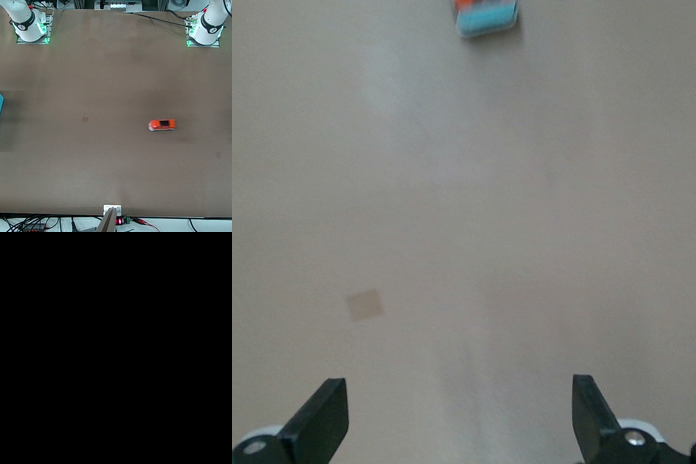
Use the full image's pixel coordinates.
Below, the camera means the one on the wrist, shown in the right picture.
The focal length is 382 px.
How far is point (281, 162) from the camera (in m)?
0.334
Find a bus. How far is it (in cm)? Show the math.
Location: (487, 17)
Endpoints: (455, 18), (517, 18)
Span in the image = 517 - 455 = 62 px
True span ~ 5.3 cm
Depth = focal length * true span / span in the image = 382 * 5.3 / 62 = 32.7 cm
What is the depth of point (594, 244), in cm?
33.5
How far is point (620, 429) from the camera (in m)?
0.112
